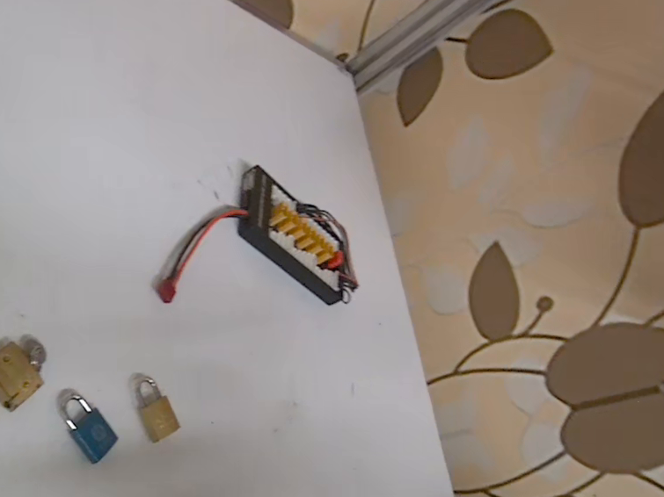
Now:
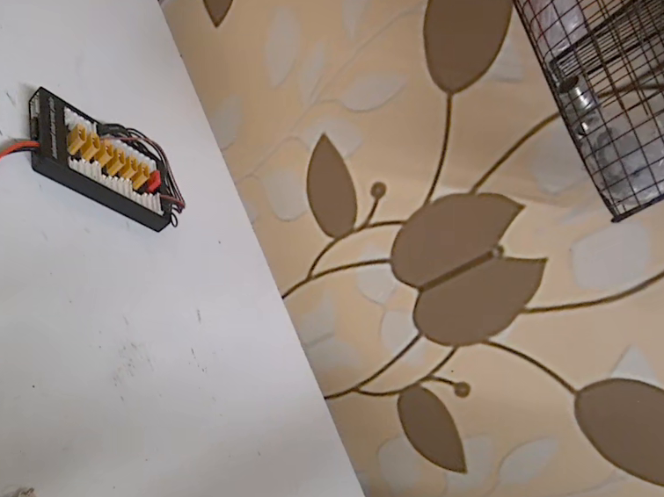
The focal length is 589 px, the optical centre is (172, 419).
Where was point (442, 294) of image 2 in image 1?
[596, 417]
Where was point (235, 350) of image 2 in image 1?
[379, 428]
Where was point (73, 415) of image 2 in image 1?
[239, 456]
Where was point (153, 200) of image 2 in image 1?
[332, 276]
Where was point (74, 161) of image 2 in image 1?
[273, 232]
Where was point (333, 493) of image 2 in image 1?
out of view
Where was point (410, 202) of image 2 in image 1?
[576, 322]
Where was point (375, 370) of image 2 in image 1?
[509, 477]
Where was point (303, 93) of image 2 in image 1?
[483, 200]
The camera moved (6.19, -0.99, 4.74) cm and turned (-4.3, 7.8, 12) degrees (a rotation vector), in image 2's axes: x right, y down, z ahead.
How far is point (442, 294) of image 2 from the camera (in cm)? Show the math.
Same point in image 1: (596, 417)
Lens distortion: small, but non-square pixels can throw off triangulation
Estimated depth ≈ 65.6 cm
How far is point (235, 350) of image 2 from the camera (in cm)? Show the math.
Same point in image 1: (379, 428)
Lens distortion: small
Without the rotation = (379, 428) rotated by (4.3, -7.8, -12) degrees = (287, 351)
Shift in x = 287 − 235 = 52 px
Pixels from centre = 287 − 172 = 115 px
Depth = (focal length × move right − pixels from centre × move ahead) ÷ shift = (589 × 6.19 − 115 × 4.74) ÷ 52 = (3645.91 − 545.1) ÷ 52 = 3100.81 ÷ 52 = 59.6 cm
